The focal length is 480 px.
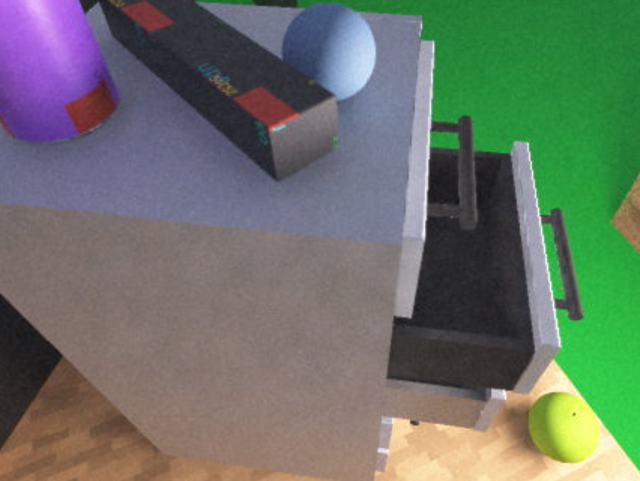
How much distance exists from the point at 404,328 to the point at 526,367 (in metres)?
0.09

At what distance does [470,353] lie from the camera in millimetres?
332

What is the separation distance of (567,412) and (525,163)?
331mm

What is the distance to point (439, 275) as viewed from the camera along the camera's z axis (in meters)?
0.43

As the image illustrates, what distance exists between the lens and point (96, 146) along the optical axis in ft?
0.93

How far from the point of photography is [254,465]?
0.61 meters

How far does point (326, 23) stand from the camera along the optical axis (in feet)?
0.84

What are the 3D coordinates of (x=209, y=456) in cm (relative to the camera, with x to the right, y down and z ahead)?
(-13.0, 25.8, 61.0)

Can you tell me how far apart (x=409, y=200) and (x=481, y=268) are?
20.6 cm

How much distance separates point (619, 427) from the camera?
120.6 centimetres

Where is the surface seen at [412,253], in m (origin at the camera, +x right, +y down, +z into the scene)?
(0.050, 0.007, 0.253)

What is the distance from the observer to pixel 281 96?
0.801 ft

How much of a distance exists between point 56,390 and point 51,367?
142 millimetres

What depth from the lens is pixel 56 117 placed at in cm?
27.1

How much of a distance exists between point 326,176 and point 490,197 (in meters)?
0.27

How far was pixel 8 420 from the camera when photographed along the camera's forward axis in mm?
539

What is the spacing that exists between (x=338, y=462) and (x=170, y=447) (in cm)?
21.0

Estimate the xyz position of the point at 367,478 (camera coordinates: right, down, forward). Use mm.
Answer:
(57, 274, 572)
